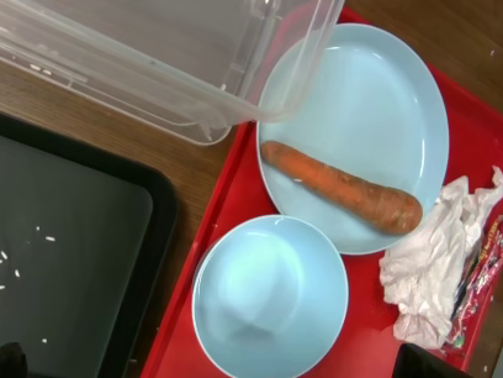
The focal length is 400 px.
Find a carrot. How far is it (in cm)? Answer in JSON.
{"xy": [384, 205], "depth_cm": 31.5}
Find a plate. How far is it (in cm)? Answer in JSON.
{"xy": [368, 125], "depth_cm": 34.3}
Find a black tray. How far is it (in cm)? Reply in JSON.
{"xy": [53, 184], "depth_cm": 27.4}
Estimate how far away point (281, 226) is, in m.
0.297
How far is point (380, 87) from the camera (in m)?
0.344
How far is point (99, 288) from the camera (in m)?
0.286
